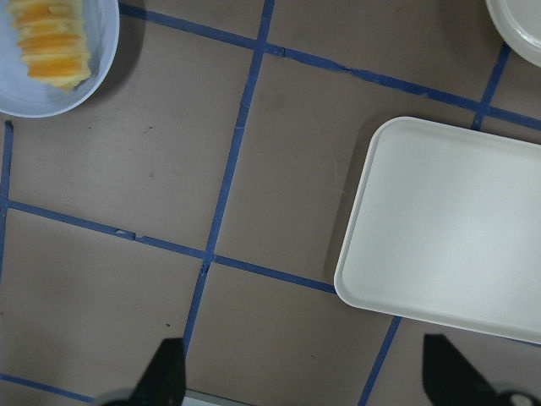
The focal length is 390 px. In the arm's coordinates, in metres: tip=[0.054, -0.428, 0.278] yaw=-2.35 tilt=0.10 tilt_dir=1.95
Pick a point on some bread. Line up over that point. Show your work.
Bread: at (53, 42)
Where the gripper would land: (294, 202)
Gap right in the image ≈ -0.222 m
Gap up in the image ≈ 0.165 m
Image right, in the arm's axes = (cos(yaw), sin(yaw)) = (cos(-2.35), sin(-2.35)) = (-0.703, -0.711)
Image up, in the arm's axes = (-sin(yaw), cos(yaw)) = (0.711, -0.703)
Move = gap right × image right + gap up × image up = -0.222 × (-0.703, -0.711) + 0.165 × (0.711, -0.703) = (0.273, 0.042) m
New position = tip + move = (0.054, -0.428) + (0.273, 0.042) = (0.327, -0.386) m
Distance to move = √(0.273² + 0.042²) = 0.276 m
Lined up before moving (within 0.02 m)? 0.276 ≥ 0.02, so no
